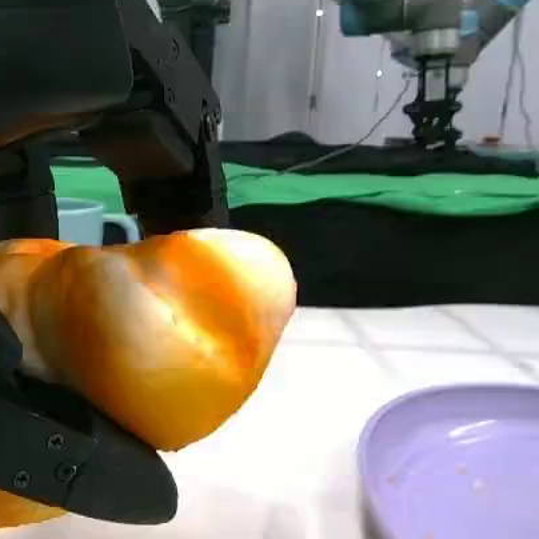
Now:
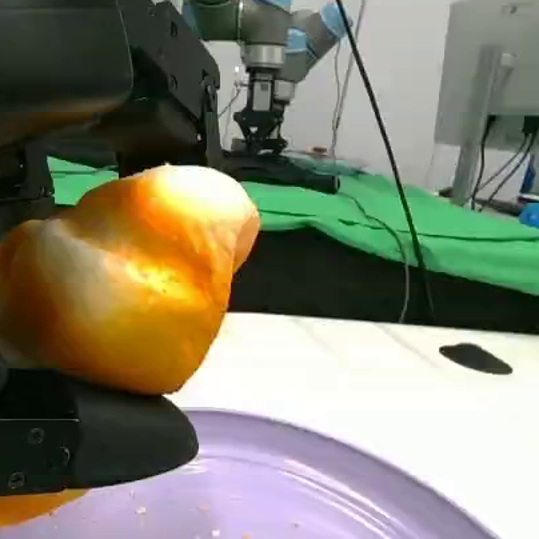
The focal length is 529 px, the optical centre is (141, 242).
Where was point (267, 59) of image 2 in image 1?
[440, 44]
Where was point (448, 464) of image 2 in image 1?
out of view
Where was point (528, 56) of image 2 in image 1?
out of view
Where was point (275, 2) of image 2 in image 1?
out of view
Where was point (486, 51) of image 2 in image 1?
out of view
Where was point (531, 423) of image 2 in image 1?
out of view
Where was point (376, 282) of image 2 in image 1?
out of view
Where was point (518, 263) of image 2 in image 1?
out of view
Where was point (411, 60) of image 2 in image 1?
out of view
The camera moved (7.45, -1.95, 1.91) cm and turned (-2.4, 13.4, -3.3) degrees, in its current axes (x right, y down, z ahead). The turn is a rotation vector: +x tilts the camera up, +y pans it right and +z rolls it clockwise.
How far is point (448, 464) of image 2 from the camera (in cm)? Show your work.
Match in image 1: out of view, so can't triangulate
Estimated depth ≈ 30.0 cm
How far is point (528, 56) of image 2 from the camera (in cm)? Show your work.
Match in image 1: out of view, so can't triangulate
Estimated depth ≈ 91.6 cm
